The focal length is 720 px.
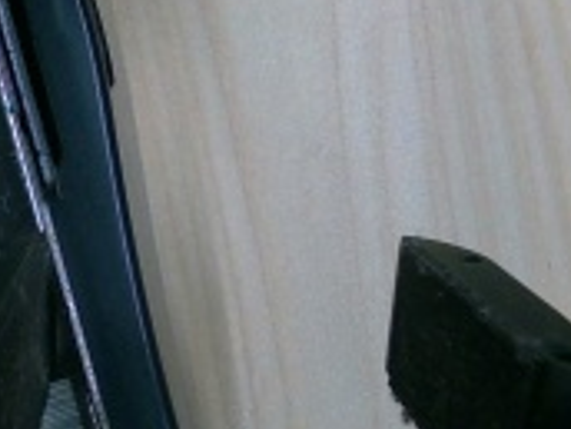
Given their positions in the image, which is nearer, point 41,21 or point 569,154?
point 41,21

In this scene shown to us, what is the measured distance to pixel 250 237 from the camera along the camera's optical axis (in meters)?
0.154

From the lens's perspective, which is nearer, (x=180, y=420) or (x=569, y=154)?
(x=180, y=420)

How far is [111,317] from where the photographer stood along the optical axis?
12.8 centimetres

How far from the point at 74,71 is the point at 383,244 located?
7.4 cm

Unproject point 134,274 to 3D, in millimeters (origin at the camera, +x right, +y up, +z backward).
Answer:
(-28, -11, -133)

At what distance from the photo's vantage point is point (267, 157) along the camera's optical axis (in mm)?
157

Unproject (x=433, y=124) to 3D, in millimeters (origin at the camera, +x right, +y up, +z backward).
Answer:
(31, 19, -166)

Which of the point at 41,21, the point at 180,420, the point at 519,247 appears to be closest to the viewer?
the point at 41,21

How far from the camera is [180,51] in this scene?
0.155 meters

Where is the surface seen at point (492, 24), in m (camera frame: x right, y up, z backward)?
(0.045, 0.042, -0.173)

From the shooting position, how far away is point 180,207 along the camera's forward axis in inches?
5.94

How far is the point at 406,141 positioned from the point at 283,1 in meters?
0.040

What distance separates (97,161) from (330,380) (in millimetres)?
67

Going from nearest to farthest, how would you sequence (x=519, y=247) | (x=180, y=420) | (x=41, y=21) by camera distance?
(x=41, y=21) < (x=180, y=420) < (x=519, y=247)

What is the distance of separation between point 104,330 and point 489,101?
3.90 inches

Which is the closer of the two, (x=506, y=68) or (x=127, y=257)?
(x=127, y=257)

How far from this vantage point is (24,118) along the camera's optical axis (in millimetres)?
108

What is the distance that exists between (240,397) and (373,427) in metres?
0.029

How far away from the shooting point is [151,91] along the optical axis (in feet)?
0.499

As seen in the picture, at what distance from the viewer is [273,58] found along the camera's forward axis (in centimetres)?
15.9

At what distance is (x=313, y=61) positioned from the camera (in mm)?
161

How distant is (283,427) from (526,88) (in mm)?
92
